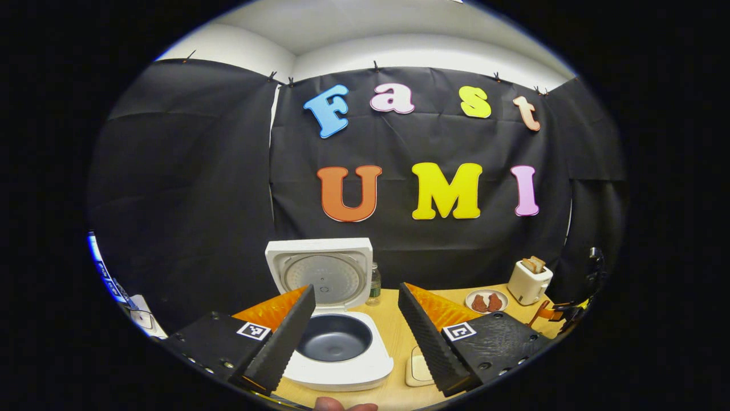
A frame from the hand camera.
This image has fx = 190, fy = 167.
Query: what is distance of the point at column 411, row 85 to the camera
Result: 71.6 cm
Query: Which one is closer up, the point at column 334, row 321 or the point at column 487, row 108?
Result: the point at column 334, row 321
Query: dist the point at column 353, row 254 to the point at column 397, row 108?
Result: 78.9 cm
Query: How far does the point at column 353, row 254 lie from the point of view of this shot?
Result: 35.7 cm
Query: what depth is the point at column 352, row 109 at
Result: 82.1 cm
Query: How long would a straight line from the point at column 411, row 85 to the point at column 487, row 108 be?
Result: 40.8 cm
Query: how far away is the point at column 397, row 108 from the camera in this shot
Result: 75.9 cm
Query: Is the point at column 242, row 264 less than 30 cm away from where the picture was taken?
Result: no
